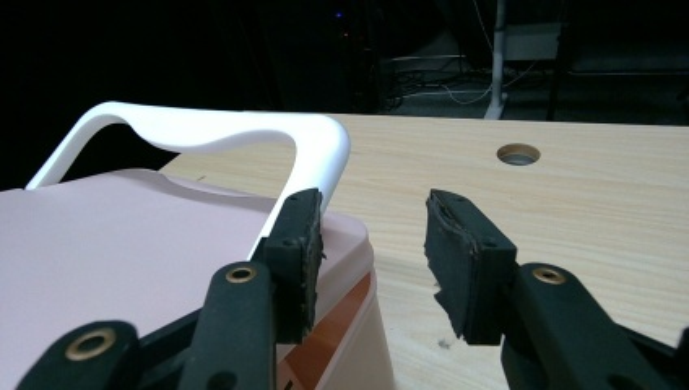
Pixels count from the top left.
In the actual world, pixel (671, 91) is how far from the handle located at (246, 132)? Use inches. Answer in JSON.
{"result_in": 78.7}
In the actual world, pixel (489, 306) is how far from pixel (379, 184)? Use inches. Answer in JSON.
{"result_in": 14.8}
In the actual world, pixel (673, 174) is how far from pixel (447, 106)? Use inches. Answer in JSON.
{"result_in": 59.6}
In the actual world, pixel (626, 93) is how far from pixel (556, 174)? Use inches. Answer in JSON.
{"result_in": 63.2}
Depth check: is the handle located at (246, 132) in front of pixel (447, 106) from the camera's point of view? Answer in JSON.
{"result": true}
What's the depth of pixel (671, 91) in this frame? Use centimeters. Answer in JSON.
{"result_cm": 149.8}
